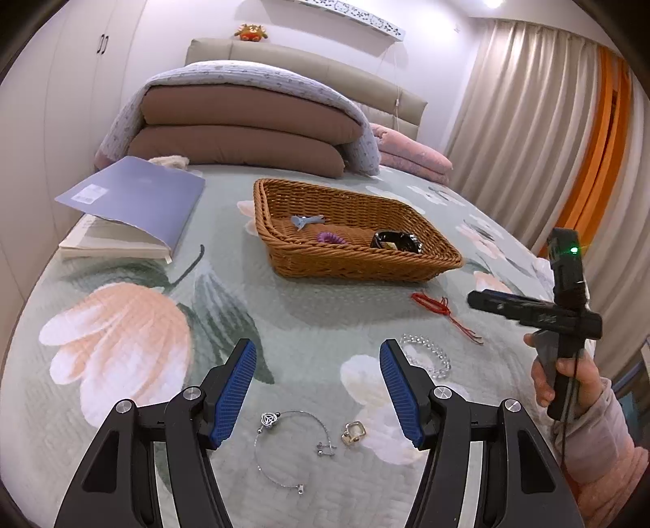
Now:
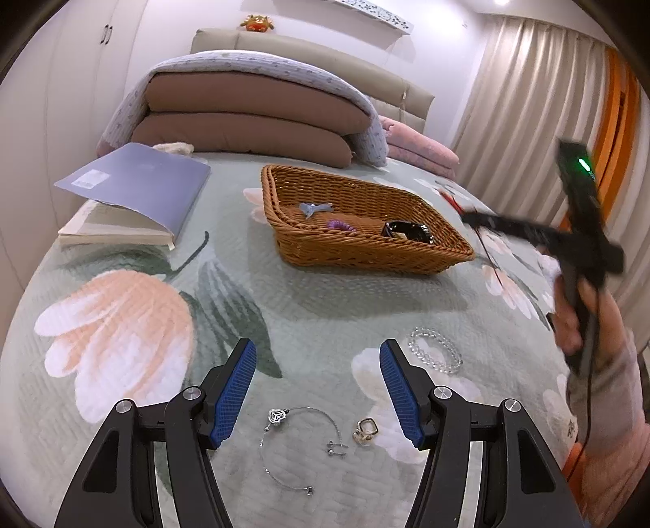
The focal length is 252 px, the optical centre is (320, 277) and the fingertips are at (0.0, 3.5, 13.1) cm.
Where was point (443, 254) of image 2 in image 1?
[431, 262]
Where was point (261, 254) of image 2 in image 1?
[255, 266]
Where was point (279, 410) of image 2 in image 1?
[271, 413]
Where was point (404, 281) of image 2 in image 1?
[394, 289]
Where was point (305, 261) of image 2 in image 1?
[296, 273]
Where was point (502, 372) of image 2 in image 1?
[492, 376]
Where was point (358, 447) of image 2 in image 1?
[347, 449]
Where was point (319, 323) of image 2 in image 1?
[311, 331]
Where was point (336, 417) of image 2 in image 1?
[326, 420]
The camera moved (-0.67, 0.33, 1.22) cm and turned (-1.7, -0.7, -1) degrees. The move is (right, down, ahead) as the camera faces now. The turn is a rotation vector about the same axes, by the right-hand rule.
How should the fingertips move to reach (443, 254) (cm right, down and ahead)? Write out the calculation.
Match in image 1: (431, 262)
Lens distortion: small
Without the rotation = (431, 262) rotated by (1.7, 0.7, 1) degrees = (435, 256)
Parallax in x = 435 - 443 = -8 px, too small to triangulate
Estimated depth ≈ 27.8 cm
Right of the camera ≈ 15.0 cm
Down from the camera ≈ -2.9 cm
Offset = (right, down, depth) - fingertips = (15.0, -2.9, 27.8) - (0.0, 3.5, 13.1) = (15.0, -6.4, 14.7) cm
Is that point where the fingertips would close? no
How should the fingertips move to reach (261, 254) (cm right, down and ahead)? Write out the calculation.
Match in image 1: (255, 266)
Lens distortion: small
Without the rotation = (255, 266) rotated by (1.7, 0.7, 1) degrees = (258, 257)
Parallax in x = 258 - 261 = -3 px, too small to triangulate
Estimated depth ≈ 28.2 cm
Right of the camera ≈ -6.7 cm
Down from the camera ≈ -2.7 cm
Offset = (right, down, depth) - fingertips = (-6.7, -2.7, 28.2) - (0.0, 3.5, 13.1) = (-6.7, -6.2, 15.1) cm
Is that point where the fingertips would close? no
